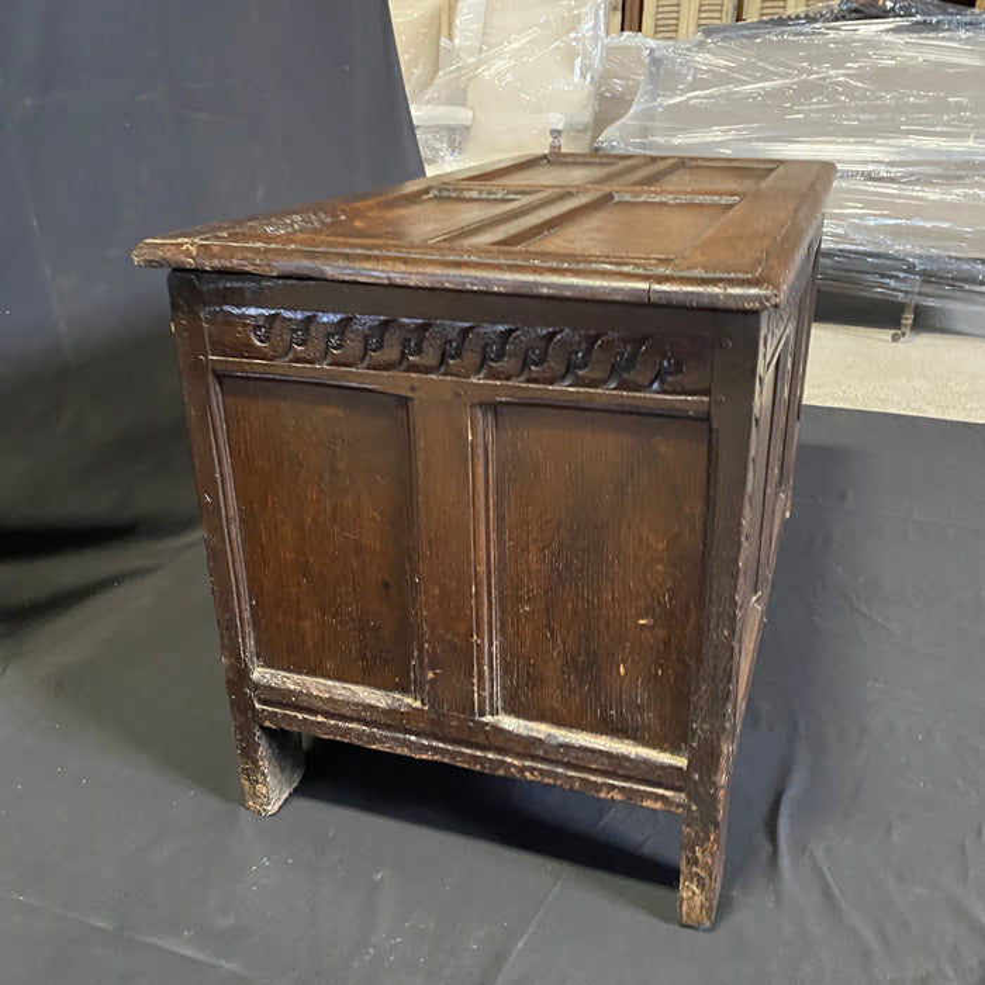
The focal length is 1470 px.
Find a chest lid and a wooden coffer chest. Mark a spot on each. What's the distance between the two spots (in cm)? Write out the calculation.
Chest lid: at (545, 232), depth ≈ 155.0 cm
Wooden coffer chest: at (501, 469), depth ≈ 147.0 cm
Gap in the image plane ≈ 25.5 cm
Depth gap = 155.0 − 147.0 = 8.0 cm
Straight-line distance = √(gap in the image plane² + depth gap²) = √(25.5² + 8.0²) = 26.7 cm
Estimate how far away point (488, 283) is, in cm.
136.2
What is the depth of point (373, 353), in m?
1.45
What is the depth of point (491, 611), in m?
1.54
